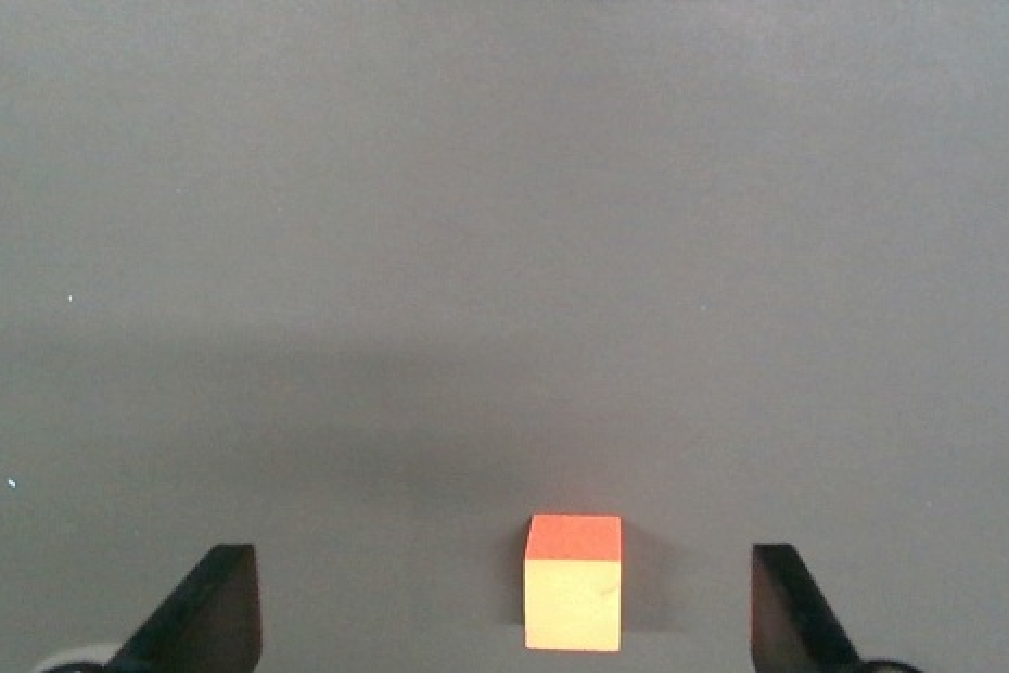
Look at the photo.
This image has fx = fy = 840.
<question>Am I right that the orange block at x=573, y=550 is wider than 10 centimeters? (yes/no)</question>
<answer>No</answer>
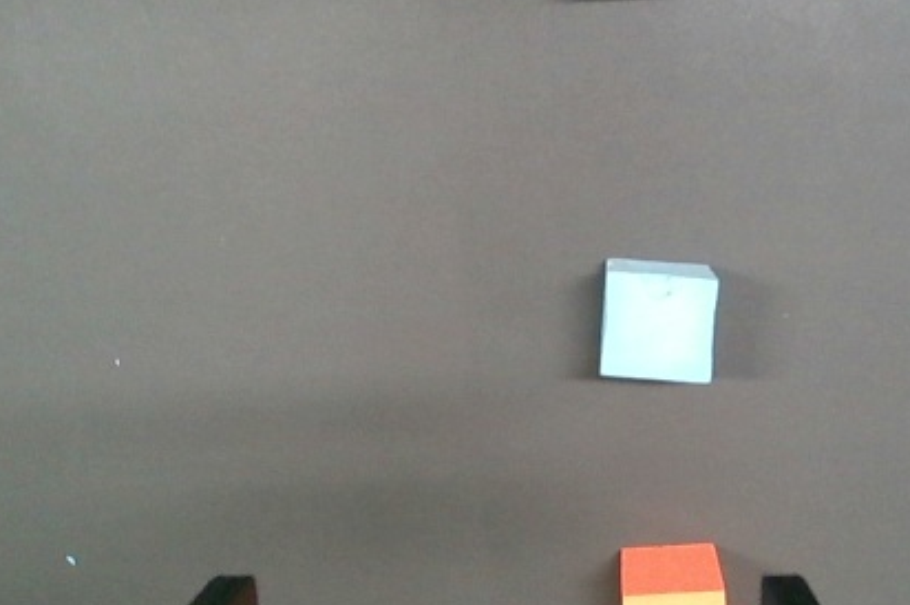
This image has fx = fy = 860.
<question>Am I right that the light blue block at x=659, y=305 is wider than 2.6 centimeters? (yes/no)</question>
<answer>Yes</answer>
